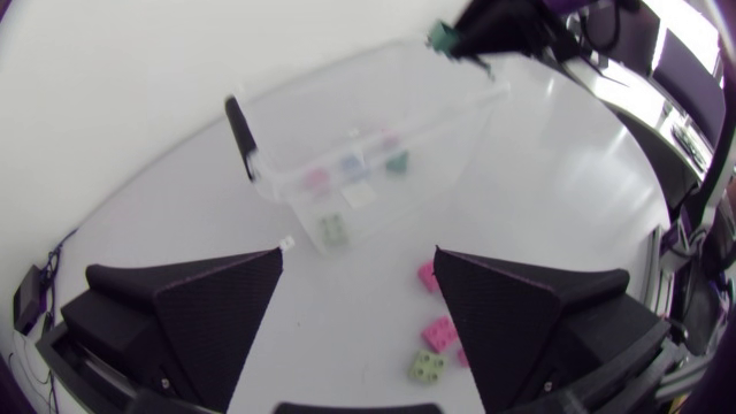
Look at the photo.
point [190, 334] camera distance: 46 mm.
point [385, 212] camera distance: 355 mm.
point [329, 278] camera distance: 299 mm.
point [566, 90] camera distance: 597 mm.
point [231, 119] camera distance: 211 mm.
